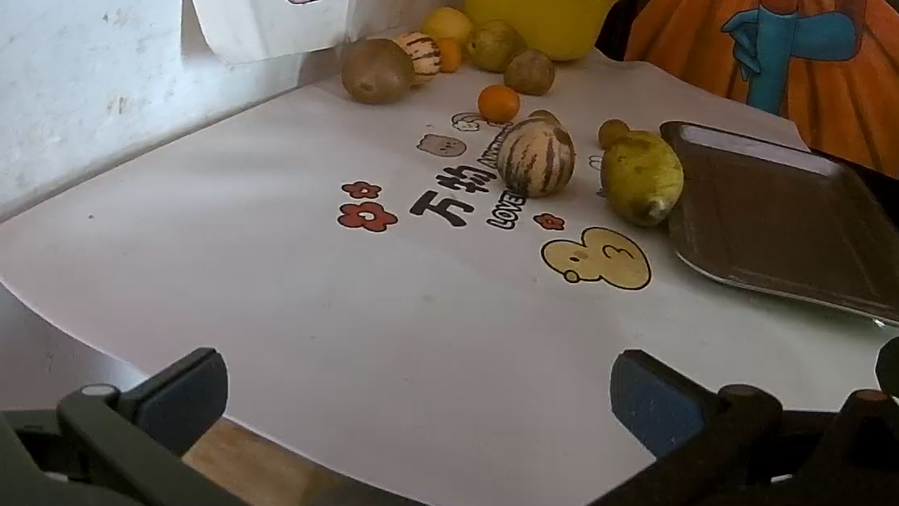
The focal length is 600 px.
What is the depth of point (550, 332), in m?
0.252
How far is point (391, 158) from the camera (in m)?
0.388
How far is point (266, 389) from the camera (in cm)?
19.9
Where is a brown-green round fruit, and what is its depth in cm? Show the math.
Location: (374, 65)
Endpoints: (341, 70), (413, 70)
Size in the image = 413 − 341 = 72 px
Actual size ≈ 5.8 cm
Distance from the camera = focal length × actual size ÷ size in the image = 600 × 5.8 ÷ 72 = 48.3 cm
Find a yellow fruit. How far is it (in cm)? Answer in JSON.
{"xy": [640, 168], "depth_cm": 33.4}
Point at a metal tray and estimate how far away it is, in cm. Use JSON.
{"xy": [771, 219], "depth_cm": 39.7}
